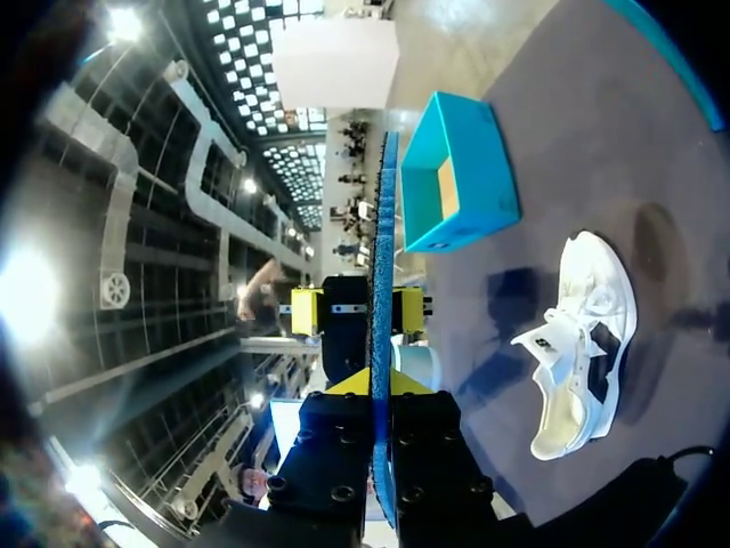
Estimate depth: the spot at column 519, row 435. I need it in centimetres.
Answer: 35.7 centimetres
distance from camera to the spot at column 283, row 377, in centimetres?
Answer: 661.8 centimetres
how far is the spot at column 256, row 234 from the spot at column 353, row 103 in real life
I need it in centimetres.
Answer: 460.9 centimetres
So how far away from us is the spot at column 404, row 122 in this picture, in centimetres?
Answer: 358.6 centimetres
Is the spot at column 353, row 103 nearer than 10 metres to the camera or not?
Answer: yes
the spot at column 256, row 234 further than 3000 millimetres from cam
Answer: yes
